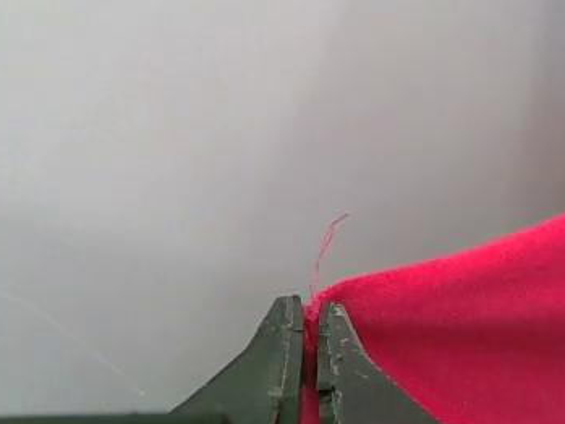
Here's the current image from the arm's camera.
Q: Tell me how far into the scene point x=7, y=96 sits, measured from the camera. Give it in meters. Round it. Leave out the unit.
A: 0.62
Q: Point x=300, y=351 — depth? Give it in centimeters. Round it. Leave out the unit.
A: 11
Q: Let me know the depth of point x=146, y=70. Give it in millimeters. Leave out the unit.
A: 661
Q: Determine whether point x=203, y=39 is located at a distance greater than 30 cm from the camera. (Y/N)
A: Y.
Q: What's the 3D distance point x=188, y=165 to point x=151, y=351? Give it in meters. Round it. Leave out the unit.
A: 0.24
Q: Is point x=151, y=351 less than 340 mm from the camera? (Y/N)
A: N.
